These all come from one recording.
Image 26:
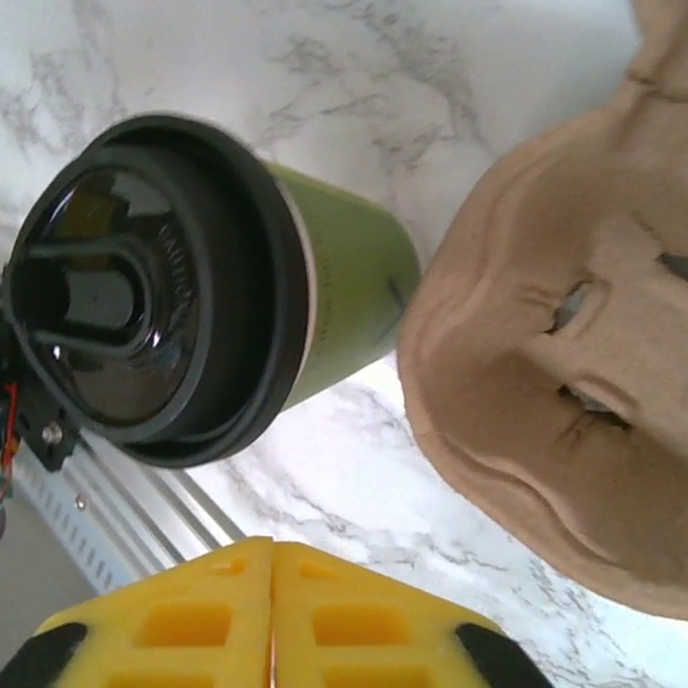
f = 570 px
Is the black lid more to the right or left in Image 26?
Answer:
Left.
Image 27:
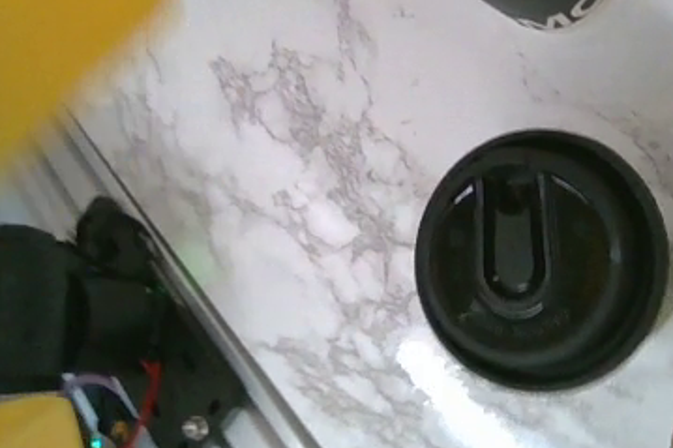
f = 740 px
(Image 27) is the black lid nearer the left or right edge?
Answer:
Right.
